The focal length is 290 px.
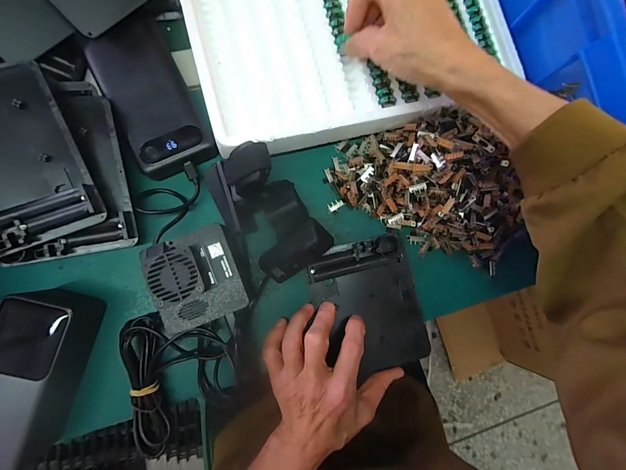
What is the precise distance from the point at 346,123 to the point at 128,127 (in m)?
0.200

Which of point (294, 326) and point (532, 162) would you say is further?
point (294, 326)

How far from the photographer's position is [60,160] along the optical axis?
0.776ft

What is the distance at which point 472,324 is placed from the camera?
1.106 metres

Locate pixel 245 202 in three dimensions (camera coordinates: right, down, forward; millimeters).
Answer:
(-61, -29, 267)

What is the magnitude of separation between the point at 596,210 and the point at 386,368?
0.213 m

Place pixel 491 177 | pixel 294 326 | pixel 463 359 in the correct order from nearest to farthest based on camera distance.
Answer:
pixel 294 326, pixel 491 177, pixel 463 359

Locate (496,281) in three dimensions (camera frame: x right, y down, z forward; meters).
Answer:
(0.199, 0.051, 0.319)

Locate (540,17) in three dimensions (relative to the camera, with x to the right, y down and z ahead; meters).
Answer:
(0.220, -0.211, 0.285)

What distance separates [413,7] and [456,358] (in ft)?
3.754

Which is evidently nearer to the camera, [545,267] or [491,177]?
[545,267]

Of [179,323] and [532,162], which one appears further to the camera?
[179,323]

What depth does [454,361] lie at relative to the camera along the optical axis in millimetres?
1066

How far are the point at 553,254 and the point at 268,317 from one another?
0.241 meters

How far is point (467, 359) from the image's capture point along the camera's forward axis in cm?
108.7

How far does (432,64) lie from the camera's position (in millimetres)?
210

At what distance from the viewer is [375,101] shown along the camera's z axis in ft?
0.957

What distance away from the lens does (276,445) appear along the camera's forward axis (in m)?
0.282

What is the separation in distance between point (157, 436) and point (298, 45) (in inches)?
15.05

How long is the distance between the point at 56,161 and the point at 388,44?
278 millimetres

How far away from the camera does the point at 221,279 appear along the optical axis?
0.805ft

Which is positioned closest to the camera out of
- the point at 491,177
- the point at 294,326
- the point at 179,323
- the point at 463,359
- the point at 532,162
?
the point at 532,162

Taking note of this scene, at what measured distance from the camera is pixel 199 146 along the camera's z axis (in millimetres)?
278
